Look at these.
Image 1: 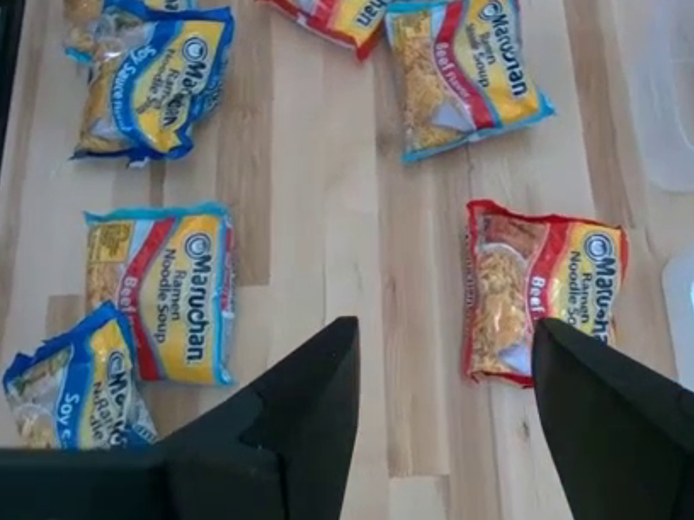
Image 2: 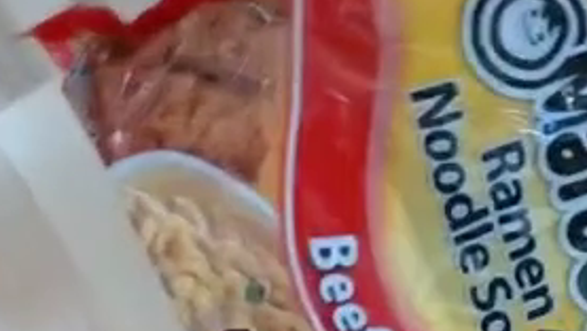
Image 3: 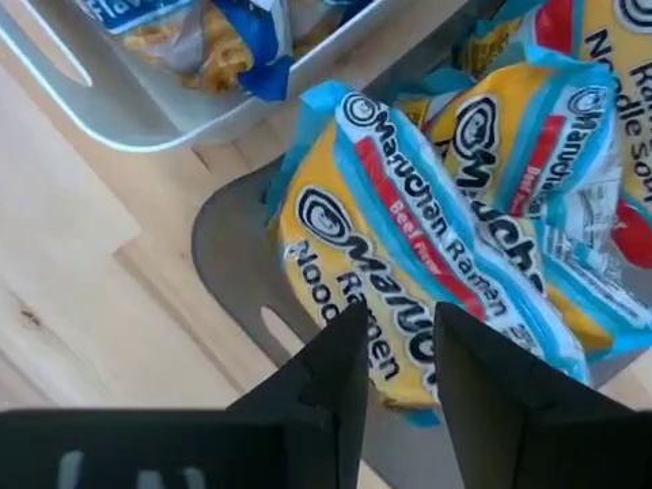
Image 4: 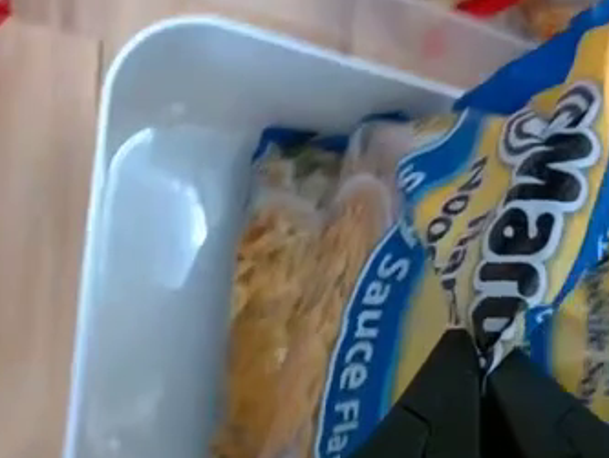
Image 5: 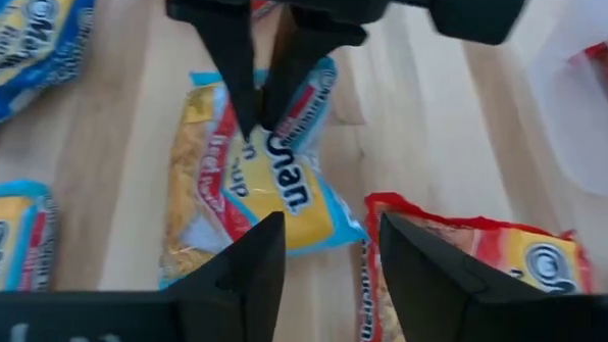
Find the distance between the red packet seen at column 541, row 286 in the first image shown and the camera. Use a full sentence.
The estimated depth of the red packet seen at column 541, row 286 in the first image shown from the camera is 388 millimeters.
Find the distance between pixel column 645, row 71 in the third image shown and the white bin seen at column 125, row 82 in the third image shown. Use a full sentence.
Measured in 3D, the distance from pixel column 645, row 71 in the third image shown to the white bin seen at column 125, row 82 in the third image shown is 216 millimeters.
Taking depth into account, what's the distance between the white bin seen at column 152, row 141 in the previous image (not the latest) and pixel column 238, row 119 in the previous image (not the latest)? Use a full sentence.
From the white bin seen at column 152, row 141 in the previous image (not the latest) to pixel column 238, row 119 in the previous image (not the latest) it is 31 millimeters.
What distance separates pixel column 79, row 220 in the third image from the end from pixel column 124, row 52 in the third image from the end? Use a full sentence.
distance from pixel column 79, row 220 in the third image from the end to pixel column 124, row 52 in the third image from the end is roughly 85 millimeters
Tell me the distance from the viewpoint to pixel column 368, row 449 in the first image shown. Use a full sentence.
The depth of pixel column 368, row 449 in the first image shown is 403 millimeters.
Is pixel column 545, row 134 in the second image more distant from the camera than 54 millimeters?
yes
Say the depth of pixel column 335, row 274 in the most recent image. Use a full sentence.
The distance from the camera to pixel column 335, row 274 in the most recent image is 201 millimeters.
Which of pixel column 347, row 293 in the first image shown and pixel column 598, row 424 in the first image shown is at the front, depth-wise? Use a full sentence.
Checking pixel column 347, row 293 in the first image shown against pixel column 598, row 424 in the first image shown, the one with less depth is pixel column 598, row 424 in the first image shown.
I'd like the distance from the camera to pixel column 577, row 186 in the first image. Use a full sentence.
The z-distance from the camera to pixel column 577, row 186 in the first image is 435 millimeters.
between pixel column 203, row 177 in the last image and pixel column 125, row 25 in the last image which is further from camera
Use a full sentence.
Between pixel column 203, row 177 in the last image and pixel column 125, row 25 in the last image, the greater distance from the camera belongs to pixel column 125, row 25 in the last image.
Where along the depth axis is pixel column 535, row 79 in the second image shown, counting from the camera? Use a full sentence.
The distance between the camera and pixel column 535, row 79 in the second image shown comes out to 114 millimeters.
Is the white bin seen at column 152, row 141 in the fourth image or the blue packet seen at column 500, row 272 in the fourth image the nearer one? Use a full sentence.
The nearer to the camera, of the white bin seen at column 152, row 141 in the fourth image and the blue packet seen at column 500, row 272 in the fourth image, is the blue packet.
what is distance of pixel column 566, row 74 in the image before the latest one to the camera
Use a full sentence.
In camera coordinates, pixel column 566, row 74 in the image before the latest one has a depth of 111 millimeters.
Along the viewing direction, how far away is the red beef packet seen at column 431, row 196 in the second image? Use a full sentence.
The picture puts the red beef packet seen at column 431, row 196 in the second image at a depth of 122 millimeters.
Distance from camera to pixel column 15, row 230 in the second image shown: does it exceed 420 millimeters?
no
